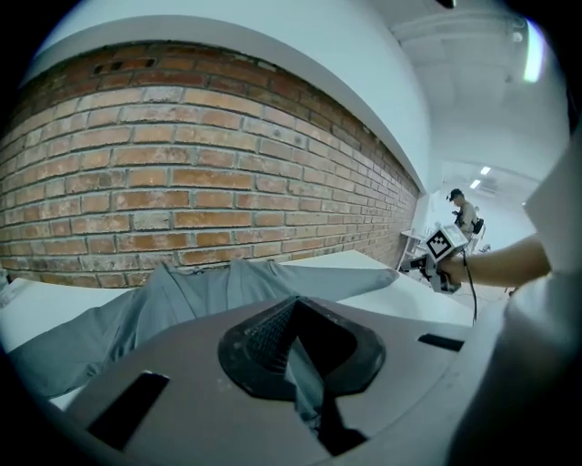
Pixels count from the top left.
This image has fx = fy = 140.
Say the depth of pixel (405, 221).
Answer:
~1.579 m
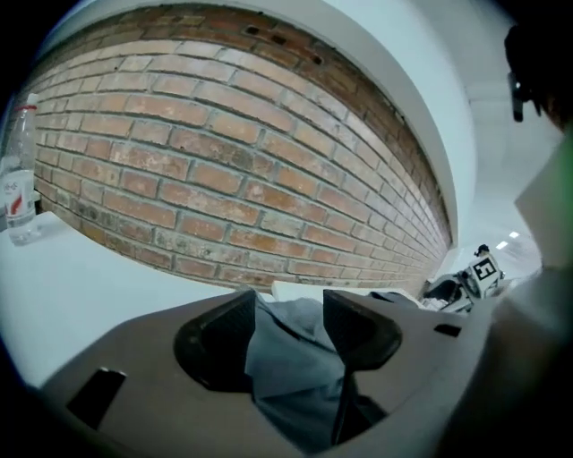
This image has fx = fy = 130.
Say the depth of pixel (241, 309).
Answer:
~0.072 m
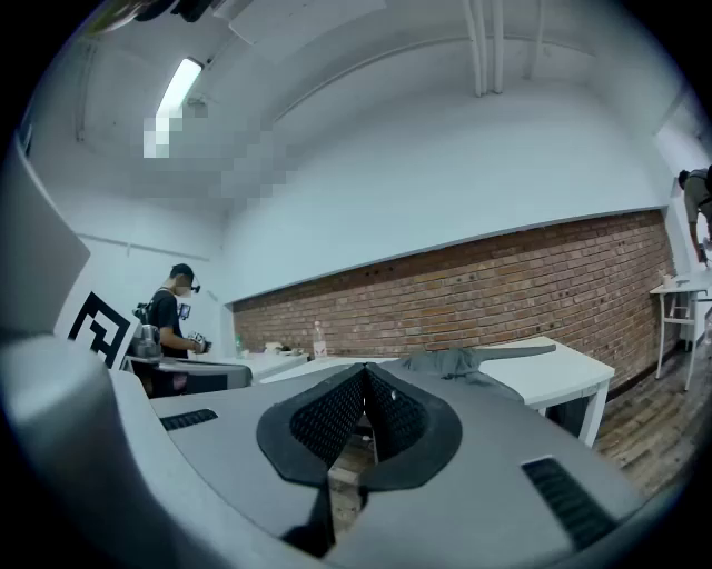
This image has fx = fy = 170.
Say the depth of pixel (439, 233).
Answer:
~0.967 m
